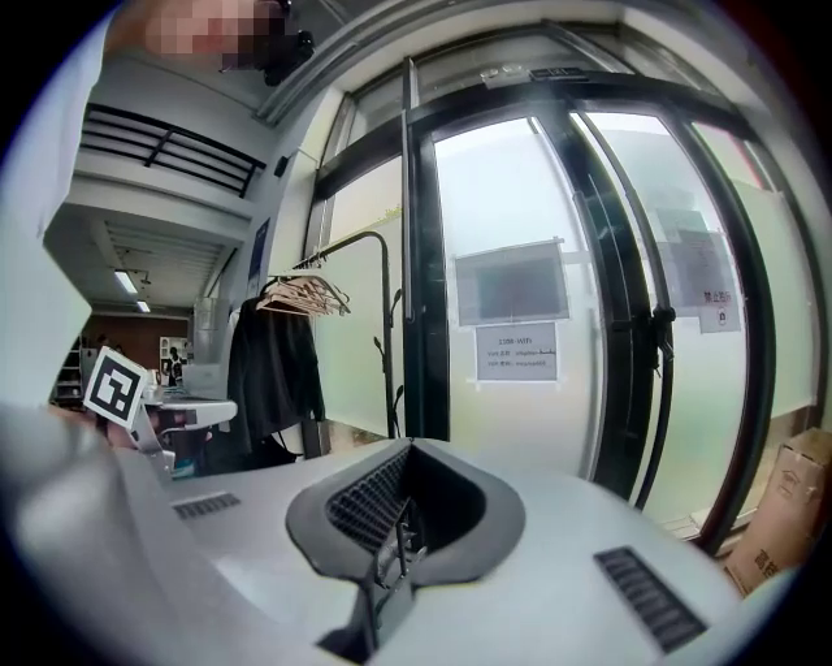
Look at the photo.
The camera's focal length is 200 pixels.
depth to the paper notice (cm) ... 67.6
real length of the paper notice (cm) ... 29.5
